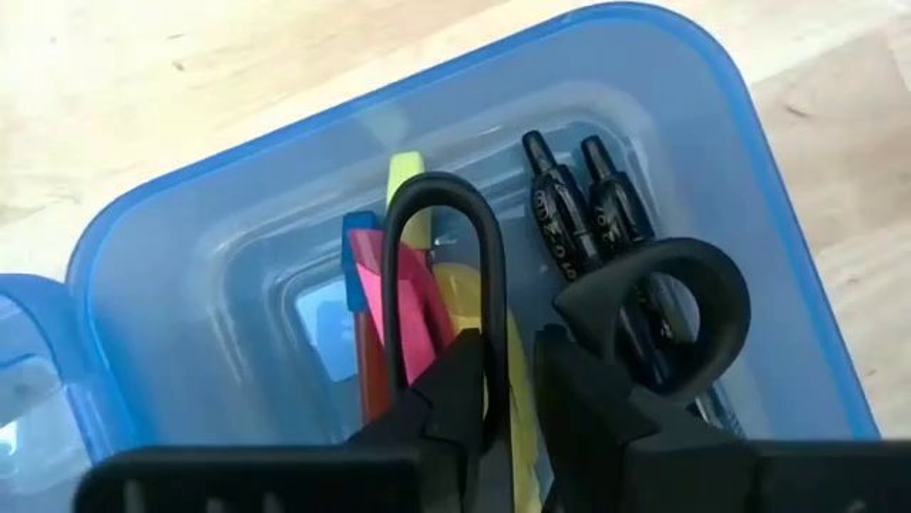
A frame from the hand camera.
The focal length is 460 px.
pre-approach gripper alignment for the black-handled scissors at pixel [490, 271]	left by 0.4 centimetres, up by 2.1 centimetres
